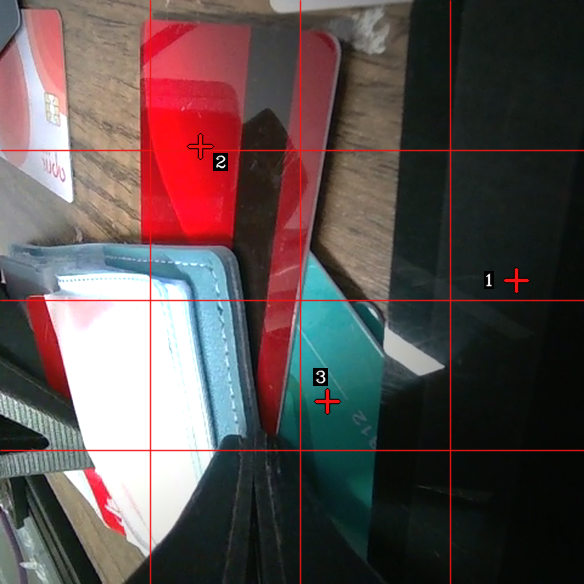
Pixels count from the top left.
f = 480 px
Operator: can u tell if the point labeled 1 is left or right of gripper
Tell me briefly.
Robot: Right.
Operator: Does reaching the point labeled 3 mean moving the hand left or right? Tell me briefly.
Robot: From what I can see, right.
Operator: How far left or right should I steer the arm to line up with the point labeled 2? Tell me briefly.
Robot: 11 millimeters to the left.
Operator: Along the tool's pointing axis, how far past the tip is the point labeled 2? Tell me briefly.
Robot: Roughly 23 millimeters.
